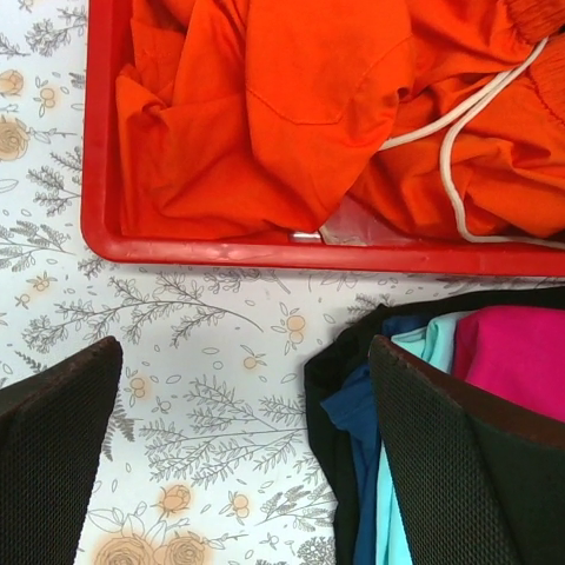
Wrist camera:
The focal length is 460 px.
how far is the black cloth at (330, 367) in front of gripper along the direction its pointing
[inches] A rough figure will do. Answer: 3 in in the pointing direction.
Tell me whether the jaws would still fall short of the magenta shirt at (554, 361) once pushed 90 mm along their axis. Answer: Nope
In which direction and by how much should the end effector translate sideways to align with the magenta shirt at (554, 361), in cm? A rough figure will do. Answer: Roughly 18 cm right for the magenta shirt at (554, 361).
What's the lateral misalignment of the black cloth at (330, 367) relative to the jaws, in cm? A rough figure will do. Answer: It comes to 6 cm right.
